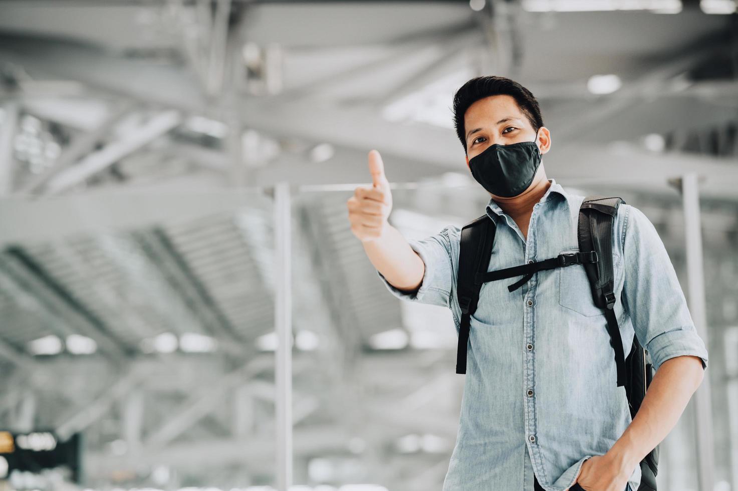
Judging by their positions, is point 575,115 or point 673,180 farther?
point 575,115

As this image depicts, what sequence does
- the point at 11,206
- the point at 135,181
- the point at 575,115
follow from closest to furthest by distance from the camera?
the point at 11,206
the point at 575,115
the point at 135,181

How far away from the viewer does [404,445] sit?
2189 cm

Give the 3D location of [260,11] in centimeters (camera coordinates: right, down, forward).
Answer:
(-120, -259, 802)

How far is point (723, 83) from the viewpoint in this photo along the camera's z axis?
27.3 feet

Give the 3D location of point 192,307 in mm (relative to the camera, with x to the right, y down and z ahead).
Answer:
(-1631, 575, 6684)

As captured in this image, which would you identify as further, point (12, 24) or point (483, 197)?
point (12, 24)

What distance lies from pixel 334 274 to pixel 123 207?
1.83 m

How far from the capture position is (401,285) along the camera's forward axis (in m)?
1.73

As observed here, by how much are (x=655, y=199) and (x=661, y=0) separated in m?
6.28

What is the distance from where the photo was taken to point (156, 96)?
8359mm

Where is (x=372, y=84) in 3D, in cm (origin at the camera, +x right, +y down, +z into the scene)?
(5, -212, 958)

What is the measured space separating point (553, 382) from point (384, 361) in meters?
12.7

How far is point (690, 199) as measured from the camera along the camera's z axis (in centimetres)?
268

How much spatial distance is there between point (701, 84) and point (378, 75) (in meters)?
3.85

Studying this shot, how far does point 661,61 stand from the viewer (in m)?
8.45

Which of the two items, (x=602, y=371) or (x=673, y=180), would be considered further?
(x=673, y=180)

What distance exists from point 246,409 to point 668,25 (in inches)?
250

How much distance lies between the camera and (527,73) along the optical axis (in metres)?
8.91

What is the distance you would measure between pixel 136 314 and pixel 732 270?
525 centimetres

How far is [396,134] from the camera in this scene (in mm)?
8609

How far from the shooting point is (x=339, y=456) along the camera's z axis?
13.6 meters

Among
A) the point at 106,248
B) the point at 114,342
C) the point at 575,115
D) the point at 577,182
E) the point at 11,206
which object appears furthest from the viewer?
the point at 575,115
